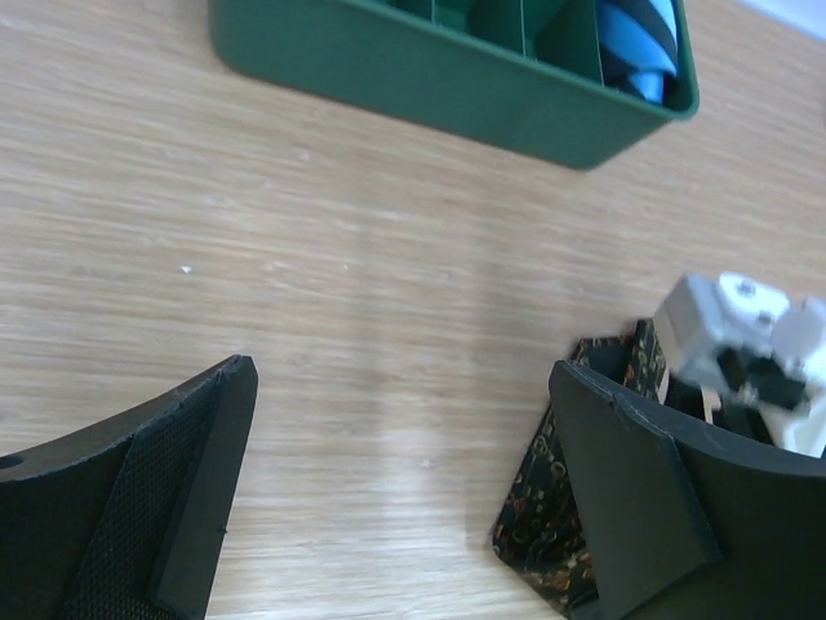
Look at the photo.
gripper advance to level with the green tray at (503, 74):
8.1 inches
the green tray horizontal side vs hand:
right
